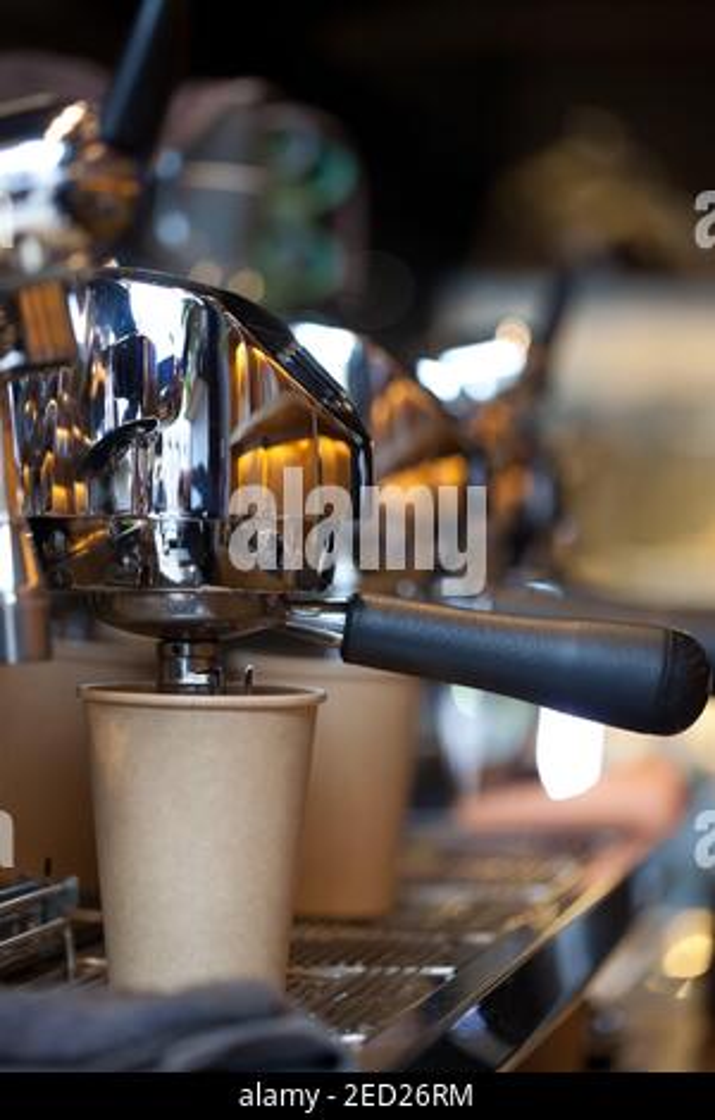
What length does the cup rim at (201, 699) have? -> Around 0.085 meters long.
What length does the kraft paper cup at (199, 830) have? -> Around 0.102 meters long.
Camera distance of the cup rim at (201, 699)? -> Somewhere near 1.008 meters.
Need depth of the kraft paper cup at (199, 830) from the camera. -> The camera is 1.020 meters from the kraft paper cup at (199, 830).
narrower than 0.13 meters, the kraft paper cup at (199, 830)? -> yep
